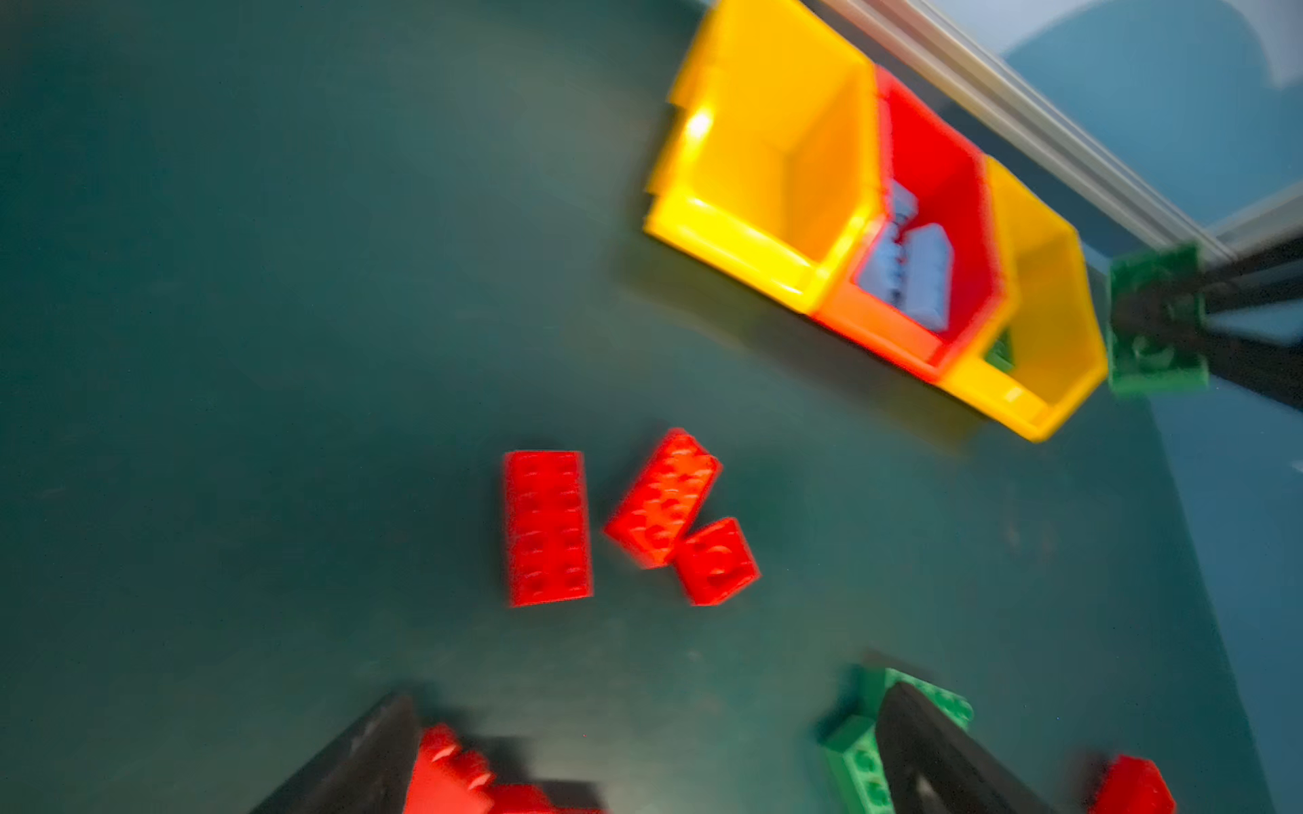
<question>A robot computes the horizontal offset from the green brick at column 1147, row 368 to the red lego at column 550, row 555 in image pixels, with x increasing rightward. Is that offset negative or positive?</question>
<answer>negative</answer>
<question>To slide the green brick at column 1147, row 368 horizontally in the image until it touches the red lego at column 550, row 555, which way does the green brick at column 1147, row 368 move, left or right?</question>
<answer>left</answer>
